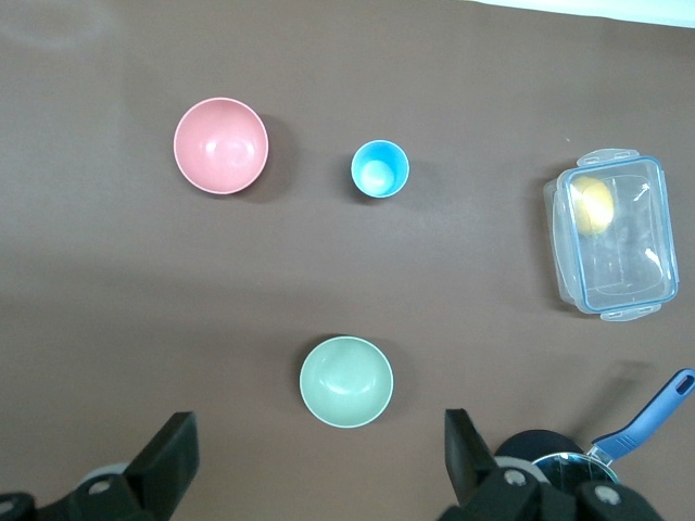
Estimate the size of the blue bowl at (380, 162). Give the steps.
Physical size ≈ 8.3 cm
Edge pixels: (380, 140), (380, 197)
Size in pixels = 197 − 140 = 57 px
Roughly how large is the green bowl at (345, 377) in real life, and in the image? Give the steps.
Physical size ≈ 13.8 cm
Edge pixels: (300, 382), (392, 382)
Size in pixels = 392 − 300 = 92 px
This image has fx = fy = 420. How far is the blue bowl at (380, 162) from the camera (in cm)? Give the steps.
Depth = focal length × physical size / size in pixels = 420 × 8.3 / 57 = 61.2 cm
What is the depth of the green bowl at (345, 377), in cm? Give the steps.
Depth = focal length × physical size / size in pixels = 420 × 13.8 / 92 = 63.0 cm
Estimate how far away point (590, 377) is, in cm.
65.2
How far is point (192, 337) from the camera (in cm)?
65.8
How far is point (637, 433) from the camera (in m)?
0.568
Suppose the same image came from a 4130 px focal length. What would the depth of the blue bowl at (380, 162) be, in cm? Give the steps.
Depth = focal length × physical size / size in pixels = 4130 × 8.3 / 57 = 601.4 cm
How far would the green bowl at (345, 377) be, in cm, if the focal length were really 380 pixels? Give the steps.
Depth = focal length × physical size / size in pixels = 380 × 13.8 / 92 = 57.0 cm
